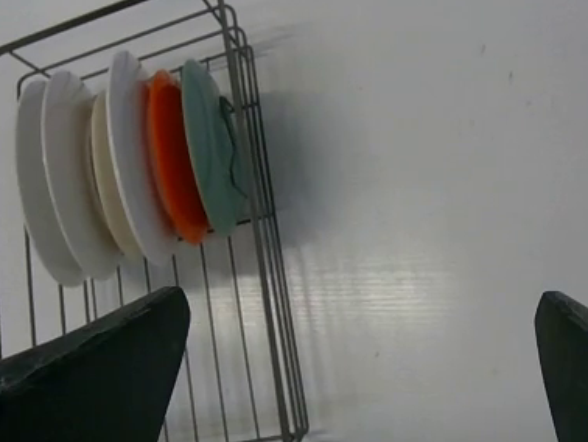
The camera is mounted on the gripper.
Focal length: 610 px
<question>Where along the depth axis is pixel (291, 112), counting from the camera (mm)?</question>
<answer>approx. 590 mm</answer>
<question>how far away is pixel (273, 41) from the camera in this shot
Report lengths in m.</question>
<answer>approx. 0.611 m</answer>
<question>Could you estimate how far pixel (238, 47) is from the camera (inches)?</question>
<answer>approx. 24.4 in</answer>
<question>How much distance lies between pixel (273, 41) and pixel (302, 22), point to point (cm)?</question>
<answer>approx. 3.5 cm</answer>
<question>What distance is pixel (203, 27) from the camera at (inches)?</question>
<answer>approx. 25.4 in</answer>
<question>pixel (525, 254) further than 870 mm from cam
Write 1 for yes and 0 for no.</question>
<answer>0</answer>
